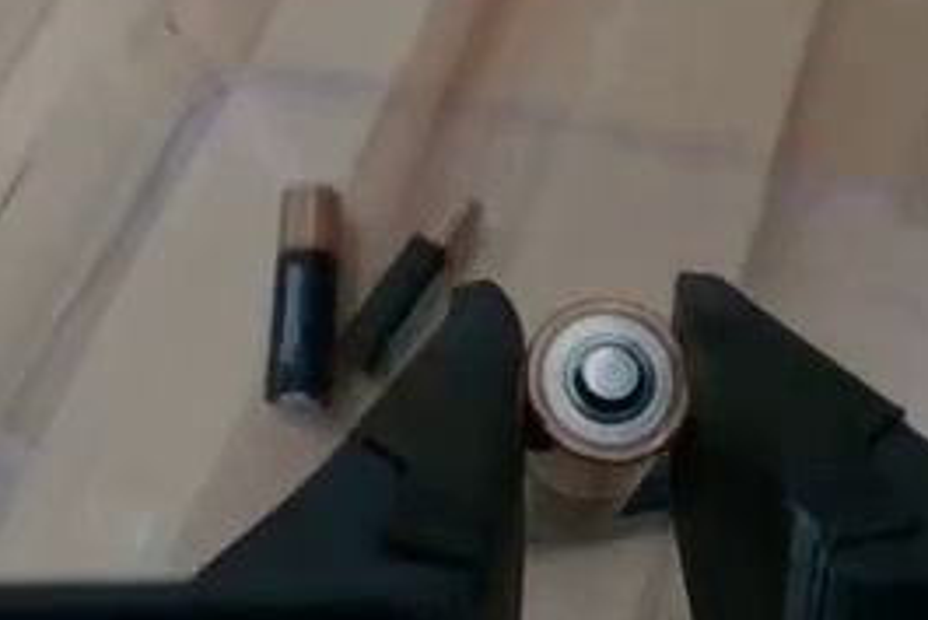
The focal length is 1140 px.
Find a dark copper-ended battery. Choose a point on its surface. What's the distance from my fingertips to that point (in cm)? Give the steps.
Where the fingertips would meet: at (557, 341), depth ≈ 11.0 cm
Dark copper-ended battery: at (299, 331), depth ≈ 23.8 cm
Ahead = object depth - fingertip depth = 23.8 - 11.0 = 12.8 cm
Right of the fingertips ≈ -4.2 cm
Down from the fingertips ≈ 2.0 cm
Straight-line distance = sqrt(ahead^2 + right^2 + down^2) = sqrt(12.8^2 + (-4.2)^2 + 2.0^2) = 13.6 cm
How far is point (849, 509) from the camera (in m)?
0.063
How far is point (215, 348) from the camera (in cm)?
25.8
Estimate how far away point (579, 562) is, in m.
0.215
